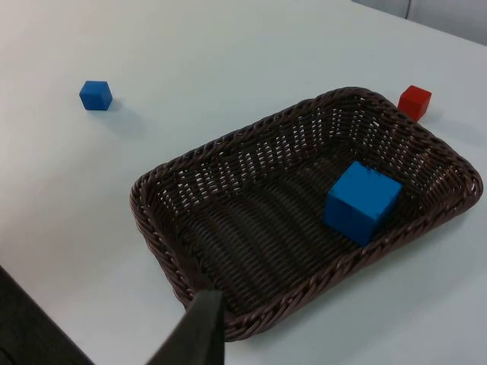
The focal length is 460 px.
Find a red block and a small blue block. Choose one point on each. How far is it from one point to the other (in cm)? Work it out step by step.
Red block: at (414, 101), depth ≈ 56.7 cm
Small blue block: at (95, 95), depth ≈ 61.0 cm
Difference across the image ≈ 40.1 cm
Depth difference = 61.0 - 56.7 = 4.3 cm
Straight-line distance = sqrt(difference across the image^2 + depth difference^2) = sqrt(40.1^2 + 4.3^2) = 40.3 cm
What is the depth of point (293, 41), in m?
0.72
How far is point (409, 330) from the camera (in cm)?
40.8
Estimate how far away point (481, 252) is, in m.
0.46
